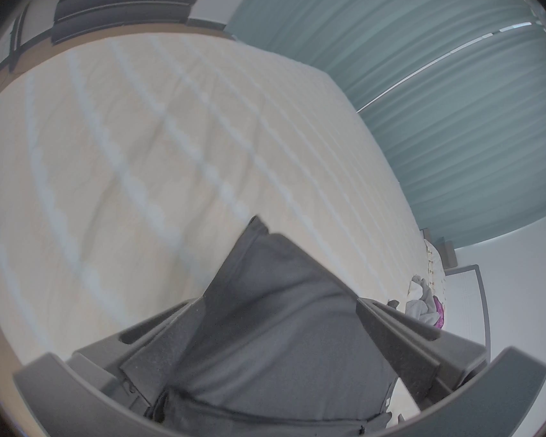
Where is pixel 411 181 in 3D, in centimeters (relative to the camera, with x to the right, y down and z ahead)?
(123.8, -34.4, 118.9)

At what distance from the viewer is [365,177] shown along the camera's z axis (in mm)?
498

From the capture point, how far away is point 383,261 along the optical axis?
1.289ft

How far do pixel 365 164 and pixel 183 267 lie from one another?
629 millimetres

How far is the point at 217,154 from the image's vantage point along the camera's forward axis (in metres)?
0.196

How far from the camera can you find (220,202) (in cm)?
17.9

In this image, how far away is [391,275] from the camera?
1.336 feet

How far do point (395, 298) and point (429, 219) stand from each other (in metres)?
1.506

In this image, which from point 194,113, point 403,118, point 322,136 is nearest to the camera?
point 194,113

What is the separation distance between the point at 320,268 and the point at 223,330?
0.158 m

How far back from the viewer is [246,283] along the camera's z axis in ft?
0.535

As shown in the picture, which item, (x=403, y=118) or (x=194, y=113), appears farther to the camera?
(x=403, y=118)

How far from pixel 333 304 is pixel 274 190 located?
192 mm

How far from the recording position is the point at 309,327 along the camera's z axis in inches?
7.46

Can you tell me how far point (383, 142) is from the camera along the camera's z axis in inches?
45.47

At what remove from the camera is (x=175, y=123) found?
0.173 metres

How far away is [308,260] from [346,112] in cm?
79.6

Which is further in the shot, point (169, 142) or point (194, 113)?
point (194, 113)

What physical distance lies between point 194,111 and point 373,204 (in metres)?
0.509

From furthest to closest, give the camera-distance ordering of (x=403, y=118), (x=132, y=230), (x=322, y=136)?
(x=403, y=118)
(x=322, y=136)
(x=132, y=230)

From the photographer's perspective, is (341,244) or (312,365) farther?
(341,244)

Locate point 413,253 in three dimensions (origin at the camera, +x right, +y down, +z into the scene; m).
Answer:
(0.734, 0.182, 0.688)

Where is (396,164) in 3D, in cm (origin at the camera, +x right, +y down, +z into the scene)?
(107.4, -47.5, 119.7)
